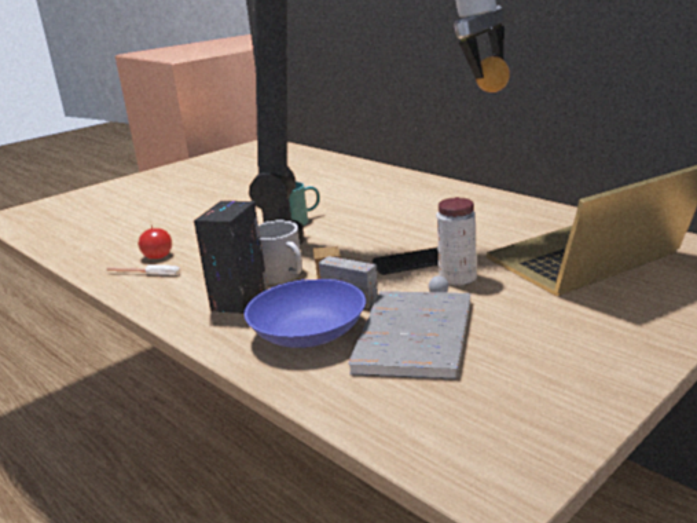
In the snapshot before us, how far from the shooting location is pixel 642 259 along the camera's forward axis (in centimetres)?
123.1

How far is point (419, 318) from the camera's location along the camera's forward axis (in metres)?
1.113

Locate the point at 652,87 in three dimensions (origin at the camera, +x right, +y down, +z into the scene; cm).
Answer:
(58.2, -33.4, 130.9)

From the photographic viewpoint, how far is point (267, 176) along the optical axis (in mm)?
1394

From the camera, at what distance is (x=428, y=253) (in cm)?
135.6

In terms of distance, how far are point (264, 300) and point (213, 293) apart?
0.101m

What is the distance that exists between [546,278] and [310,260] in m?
0.459

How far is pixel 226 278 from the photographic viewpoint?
3.945 feet

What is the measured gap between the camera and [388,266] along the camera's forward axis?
1322mm

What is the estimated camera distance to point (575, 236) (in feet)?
3.573

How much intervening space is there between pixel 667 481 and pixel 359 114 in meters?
1.205

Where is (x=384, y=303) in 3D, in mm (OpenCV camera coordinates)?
(59, 69, 1170)

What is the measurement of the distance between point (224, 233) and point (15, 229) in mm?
786

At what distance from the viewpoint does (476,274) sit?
1.245 m

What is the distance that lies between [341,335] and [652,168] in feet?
2.379

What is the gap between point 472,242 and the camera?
1.209 metres

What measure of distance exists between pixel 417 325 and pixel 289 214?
470 mm

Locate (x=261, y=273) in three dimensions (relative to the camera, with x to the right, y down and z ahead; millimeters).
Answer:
(-151, 20, 1275)
